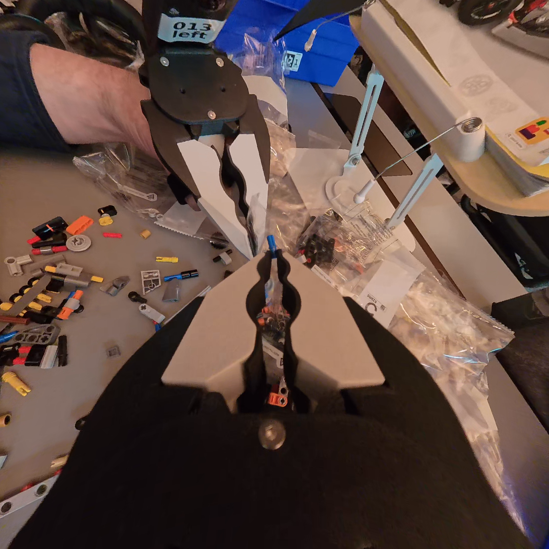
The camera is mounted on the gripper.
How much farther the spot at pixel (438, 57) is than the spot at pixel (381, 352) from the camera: 11.8 cm.
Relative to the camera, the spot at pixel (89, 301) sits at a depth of 20.3 cm.
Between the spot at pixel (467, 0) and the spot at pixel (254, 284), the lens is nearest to the spot at pixel (254, 284).
